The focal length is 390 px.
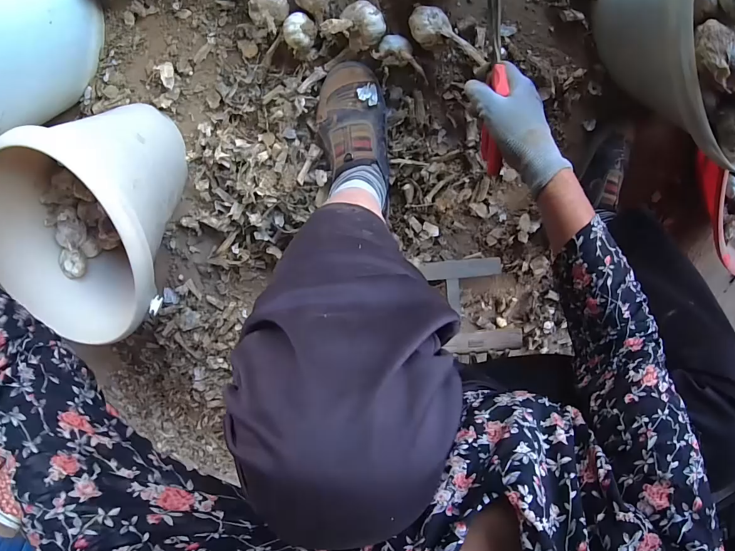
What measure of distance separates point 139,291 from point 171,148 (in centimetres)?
23.4

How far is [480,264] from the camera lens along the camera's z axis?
0.625m

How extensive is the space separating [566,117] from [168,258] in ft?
2.390

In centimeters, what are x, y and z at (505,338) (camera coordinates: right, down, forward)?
(18.7, 8.3, 49.2)

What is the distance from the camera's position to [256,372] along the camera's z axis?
0.558 feet

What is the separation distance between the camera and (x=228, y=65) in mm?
437

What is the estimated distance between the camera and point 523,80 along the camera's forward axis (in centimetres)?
32.2

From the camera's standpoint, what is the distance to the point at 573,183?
0.311 metres

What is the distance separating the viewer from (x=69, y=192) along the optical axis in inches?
17.17

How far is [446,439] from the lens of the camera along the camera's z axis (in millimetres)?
168

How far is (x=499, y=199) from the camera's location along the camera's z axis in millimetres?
568

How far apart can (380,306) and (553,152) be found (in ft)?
0.807

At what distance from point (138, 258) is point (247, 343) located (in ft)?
0.780

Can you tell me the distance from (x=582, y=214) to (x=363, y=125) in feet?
0.921

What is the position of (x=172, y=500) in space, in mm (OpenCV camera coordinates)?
(-114, 142, 187)

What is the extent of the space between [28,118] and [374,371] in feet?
1.872

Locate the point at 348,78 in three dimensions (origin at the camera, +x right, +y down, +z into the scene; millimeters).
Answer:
(-15, -247, 440)

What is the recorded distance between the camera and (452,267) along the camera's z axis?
0.626 metres
